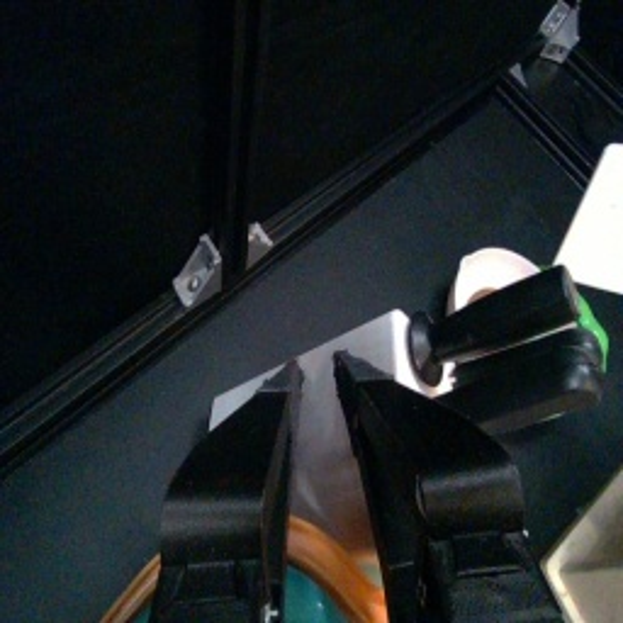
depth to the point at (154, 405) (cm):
23.5
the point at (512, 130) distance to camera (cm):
42.7
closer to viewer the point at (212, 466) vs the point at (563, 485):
point at (212, 466)
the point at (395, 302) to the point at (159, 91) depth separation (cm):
14.6
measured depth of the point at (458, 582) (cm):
6.6
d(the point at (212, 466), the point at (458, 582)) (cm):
5.0
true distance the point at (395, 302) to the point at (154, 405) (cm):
18.7
